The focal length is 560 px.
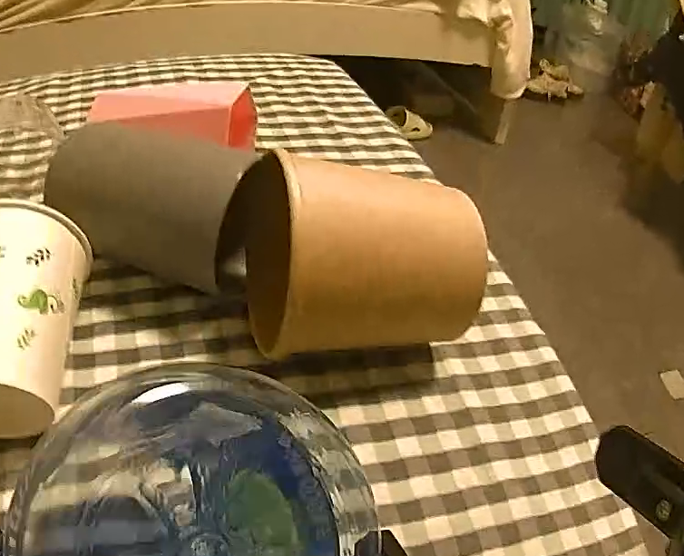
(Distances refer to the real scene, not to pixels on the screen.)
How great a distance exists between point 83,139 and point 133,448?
200 mm

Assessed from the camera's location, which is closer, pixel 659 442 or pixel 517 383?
pixel 517 383

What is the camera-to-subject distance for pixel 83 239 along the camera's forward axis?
22.6 centimetres

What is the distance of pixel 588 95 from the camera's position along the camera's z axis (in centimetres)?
239.5

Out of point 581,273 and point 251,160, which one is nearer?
point 251,160

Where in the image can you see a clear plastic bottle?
(191, 552)

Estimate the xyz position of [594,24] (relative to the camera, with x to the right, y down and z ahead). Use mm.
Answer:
(1230, -1195, 2212)

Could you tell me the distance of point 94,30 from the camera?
1.063 m

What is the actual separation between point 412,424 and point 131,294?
0.492 ft

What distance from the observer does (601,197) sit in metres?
1.617

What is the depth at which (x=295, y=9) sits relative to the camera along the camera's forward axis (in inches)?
47.68

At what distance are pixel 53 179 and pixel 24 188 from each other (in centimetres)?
10.0

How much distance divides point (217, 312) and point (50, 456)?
0.171 m

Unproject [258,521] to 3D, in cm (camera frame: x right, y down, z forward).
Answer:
(-1.5, 4.8, 10.2)

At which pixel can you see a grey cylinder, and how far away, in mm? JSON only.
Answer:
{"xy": [146, 203], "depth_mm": 236}

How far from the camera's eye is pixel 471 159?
62.05 inches

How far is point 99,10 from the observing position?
105.4cm

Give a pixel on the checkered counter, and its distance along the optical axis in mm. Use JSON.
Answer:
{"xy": [432, 462], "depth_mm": 228}

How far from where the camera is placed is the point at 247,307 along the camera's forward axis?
27.3 centimetres

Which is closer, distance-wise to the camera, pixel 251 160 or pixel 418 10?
pixel 251 160
